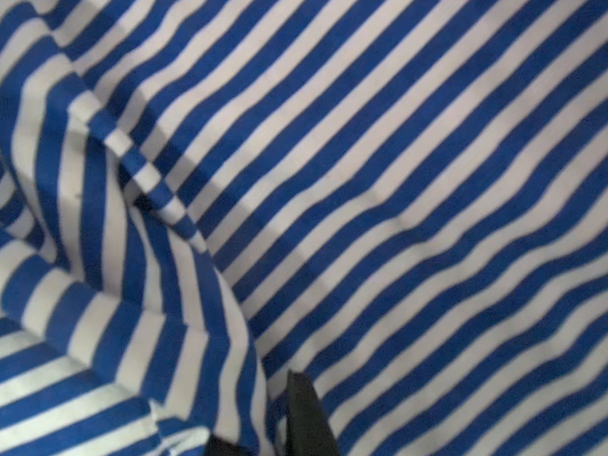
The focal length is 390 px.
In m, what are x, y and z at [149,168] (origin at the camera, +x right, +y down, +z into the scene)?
(-0.038, -0.014, 0.091)

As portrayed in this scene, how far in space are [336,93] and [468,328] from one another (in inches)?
2.54

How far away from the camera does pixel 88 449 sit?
0.10 meters

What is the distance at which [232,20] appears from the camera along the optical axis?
3.59 inches

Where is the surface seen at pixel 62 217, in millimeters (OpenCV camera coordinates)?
(-59, -2, 89)

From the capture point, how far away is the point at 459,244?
10.1cm

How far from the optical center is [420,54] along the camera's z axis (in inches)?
3.62

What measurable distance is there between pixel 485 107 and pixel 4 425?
0.14 metres

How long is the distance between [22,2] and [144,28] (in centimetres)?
2.9

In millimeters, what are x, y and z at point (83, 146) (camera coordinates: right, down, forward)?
(-54, -18, 88)

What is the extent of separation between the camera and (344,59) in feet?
0.30

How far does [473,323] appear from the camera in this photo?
0.10 metres

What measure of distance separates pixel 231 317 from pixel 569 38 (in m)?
0.10

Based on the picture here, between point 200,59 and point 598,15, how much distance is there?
94mm

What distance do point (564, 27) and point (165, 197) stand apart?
0.333 ft

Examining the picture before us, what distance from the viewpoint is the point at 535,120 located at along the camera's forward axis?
0.09 meters

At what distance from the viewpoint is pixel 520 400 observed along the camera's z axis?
10.7cm

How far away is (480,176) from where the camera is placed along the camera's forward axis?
97 mm
